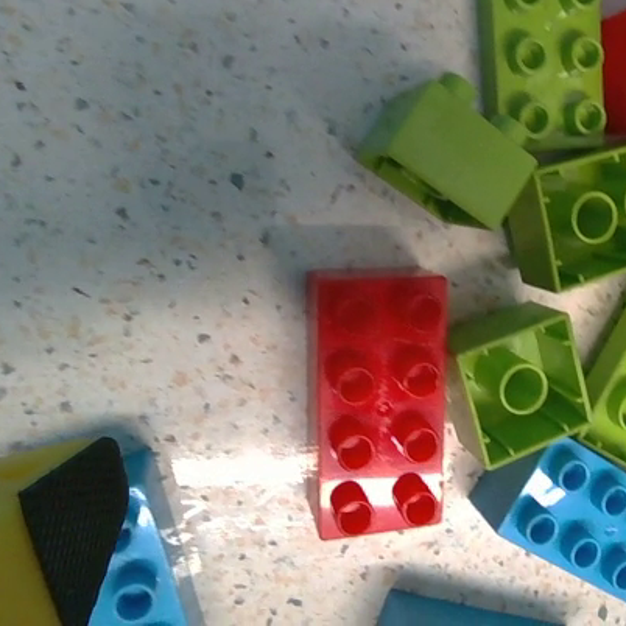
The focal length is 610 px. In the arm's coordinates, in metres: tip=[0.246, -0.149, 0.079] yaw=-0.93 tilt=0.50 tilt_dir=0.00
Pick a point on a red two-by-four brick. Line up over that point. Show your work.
Red two-by-four brick: pixel (377, 400)
Where the gripper would land: (334, 383)
Error right in the picture ≈ 0.010 m
Error up in the picture ≈ -0.006 m
Picture right, in the arm's axes = (cos(yaw), sin(yaw)) = (cos(-0.93), sin(-0.93)) = (0.598, -0.802)
Picture up, in the arm's axes = (-sin(yaw), cos(yaw)) = (0.802, 0.598)
Move = error right × picture right + error up × picture up = 0.010 × (0.598, -0.802) + (-0.006) × (0.802, 0.598) = (0.001, -0.012) m
Goal = tip + move = (0.246, -0.149) + (0.001, -0.012) = (0.247, -0.161) m
Distance to move = √(0.001² + (-0.012)²) = 0.012 m
Lined up to begin with (within 0.02 m)? 0.012 < 0.02, so yes
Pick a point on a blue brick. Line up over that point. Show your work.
Blue brick: pixel (594, 524)
Where the gripper would land: (334, 383)
Error right in the picture ≈ 0.073 m
Error up in the picture ≈ -0.047 m
Picture right, in the arm's axes = (cos(yaw), sin(yaw)) = (cos(-0.93), sin(-0.93)) = (0.598, -0.802)
Picture up, in the arm's axes = (-sin(yaw), cos(yaw)) = (0.802, 0.598)
Move = error right × picture right + error up × picture up = 0.073 × (0.598, -0.802) + (-0.047) × (0.802, 0.598) = (0.006, -0.087) m
Goal = tip + move = (0.246, -0.149) + (0.006, -0.087) = (0.252, -0.236) m
Distance to move = √(0.006² + (-0.087)²) = 0.087 m
Lined up to begin with (within 0.02 m)? 0.087 ≥ 0.02, so no
